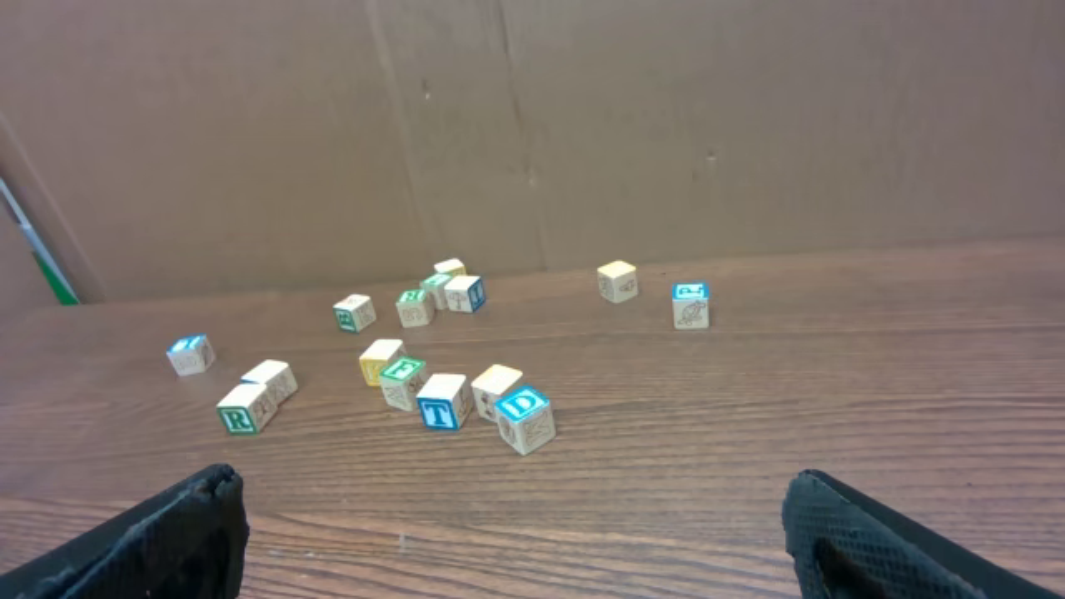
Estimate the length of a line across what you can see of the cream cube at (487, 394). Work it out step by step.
Real size ~ 4.0 cm
Endpoints: (477, 412), (505, 366)
Size in the image = sqrt((505 - 477)**2 + (412 - 366)**2) = 54 px
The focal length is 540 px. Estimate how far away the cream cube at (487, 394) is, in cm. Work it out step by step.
Distance = focal length * real size / size in the image = 540 * 4.0 / 54 = 40.0 cm
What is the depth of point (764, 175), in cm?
55.4
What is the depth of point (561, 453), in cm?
36.7
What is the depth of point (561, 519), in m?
0.318
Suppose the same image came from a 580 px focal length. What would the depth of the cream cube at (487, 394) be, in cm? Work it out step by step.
Distance = focal length * real size / size in the image = 580 * 4.0 / 54 = 43.0 cm
